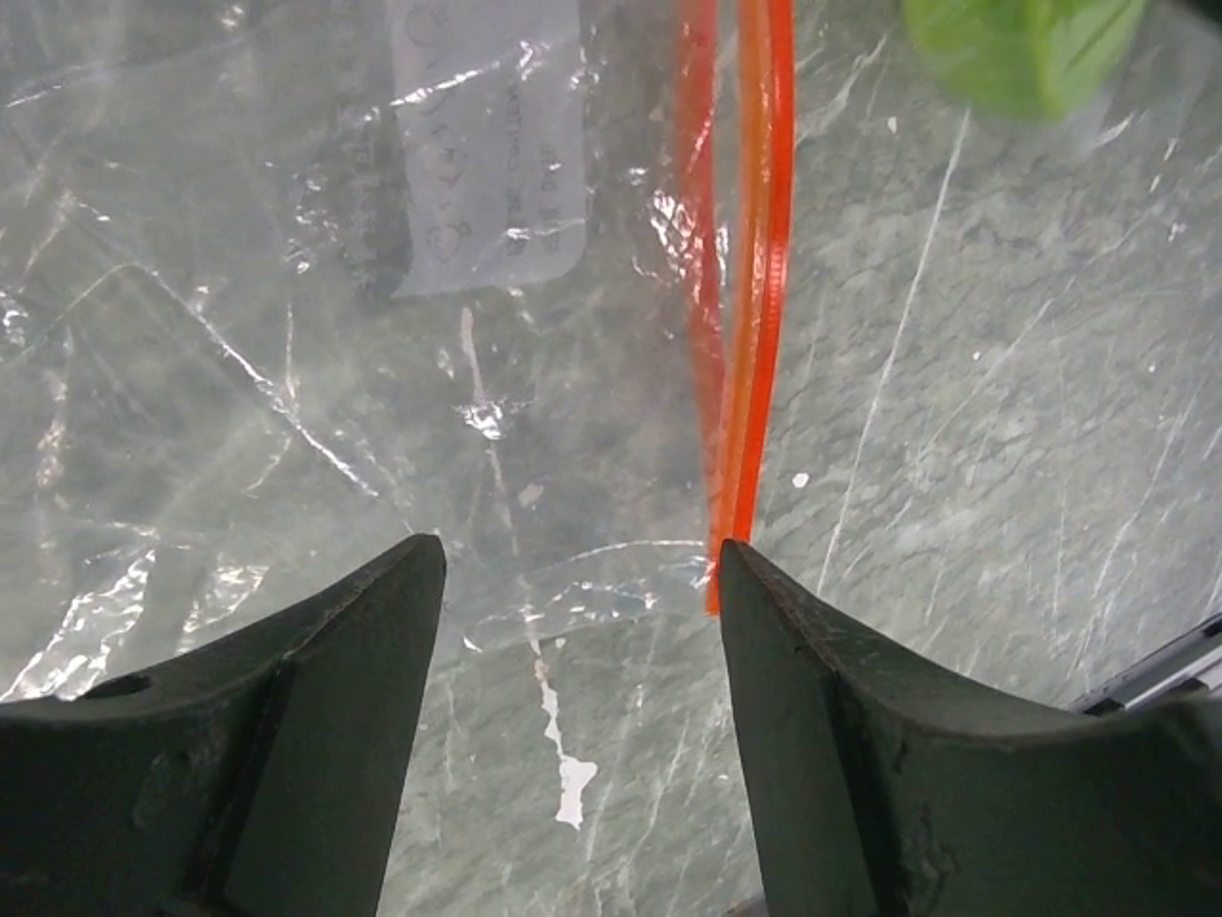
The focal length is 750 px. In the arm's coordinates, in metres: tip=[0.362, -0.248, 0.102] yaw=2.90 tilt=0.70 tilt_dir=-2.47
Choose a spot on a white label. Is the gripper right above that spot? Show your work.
White label: at (485, 67)
Going straight down, the gripper lands at: (479, 435)
Offset right in the image ~ 0.007 m
Offset up in the image ~ 0.102 m
Image right, in the arm's axes = (cos(yaw), sin(yaw)) = (cos(2.90), sin(2.90)) = (-0.971, 0.239)
Image up, in the arm's axes = (-sin(yaw), cos(yaw)) = (-0.239, -0.971)
Move = offset right * image right + offset up * image up = 0.007 * (-0.971, 0.239) + 0.102 * (-0.239, -0.971) = (-0.031, -0.097) m
Goal = tip + move = (0.362, -0.248) + (-0.031, -0.097) = (0.331, -0.345) m
Length of the move = sqrt((-0.031)**2 + (-0.097)**2) = 0.102 m
Lined up (within 0.02 m)? 0.102 >= 0.02, so no
